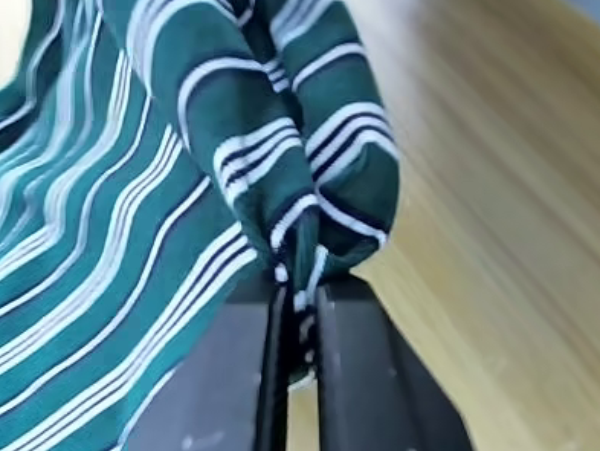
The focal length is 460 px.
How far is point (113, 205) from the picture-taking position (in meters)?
0.174

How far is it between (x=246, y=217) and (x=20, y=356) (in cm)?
14.0

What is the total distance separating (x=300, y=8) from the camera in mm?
104

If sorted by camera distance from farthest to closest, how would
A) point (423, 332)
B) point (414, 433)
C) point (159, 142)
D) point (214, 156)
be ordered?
1. point (159, 142)
2. point (423, 332)
3. point (214, 156)
4. point (414, 433)

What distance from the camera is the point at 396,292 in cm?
13.7

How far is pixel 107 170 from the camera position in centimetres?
18.1

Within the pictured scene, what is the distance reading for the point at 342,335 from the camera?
6.9 cm

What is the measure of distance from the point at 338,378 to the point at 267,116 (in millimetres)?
55

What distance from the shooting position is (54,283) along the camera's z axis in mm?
180

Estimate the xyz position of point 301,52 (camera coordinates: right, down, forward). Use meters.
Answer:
(0.000, -0.038, 0.101)

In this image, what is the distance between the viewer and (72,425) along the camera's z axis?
156 millimetres

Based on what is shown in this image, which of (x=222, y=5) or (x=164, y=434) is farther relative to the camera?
(x=222, y=5)

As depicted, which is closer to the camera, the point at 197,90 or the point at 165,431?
the point at 165,431

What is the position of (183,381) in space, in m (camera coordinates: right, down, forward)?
(-0.016, 0.022, 0.065)

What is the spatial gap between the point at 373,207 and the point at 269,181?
0.021 m

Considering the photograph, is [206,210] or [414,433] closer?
[414,433]

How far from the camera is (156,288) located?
15.4cm

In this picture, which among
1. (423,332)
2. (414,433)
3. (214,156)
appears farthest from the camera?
(423,332)

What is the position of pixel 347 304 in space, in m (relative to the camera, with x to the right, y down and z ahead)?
(0.008, 0.013, 0.075)

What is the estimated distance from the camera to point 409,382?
62 millimetres

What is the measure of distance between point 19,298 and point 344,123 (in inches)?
6.37

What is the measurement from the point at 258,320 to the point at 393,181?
4.0cm

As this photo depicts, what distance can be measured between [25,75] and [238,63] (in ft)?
0.617
